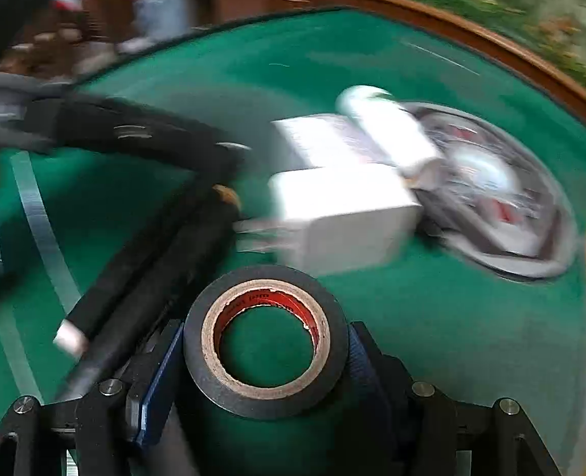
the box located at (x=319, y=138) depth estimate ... 16.6 cm
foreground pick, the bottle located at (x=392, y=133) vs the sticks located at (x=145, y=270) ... The sticks
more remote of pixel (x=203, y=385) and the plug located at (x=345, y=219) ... The plug located at (x=345, y=219)
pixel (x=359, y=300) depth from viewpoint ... 14.8 cm
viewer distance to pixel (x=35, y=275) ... 14.2 cm
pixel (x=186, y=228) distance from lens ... 13.8 cm
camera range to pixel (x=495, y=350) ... 13.2 cm
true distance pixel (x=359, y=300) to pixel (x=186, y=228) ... 8.8 cm
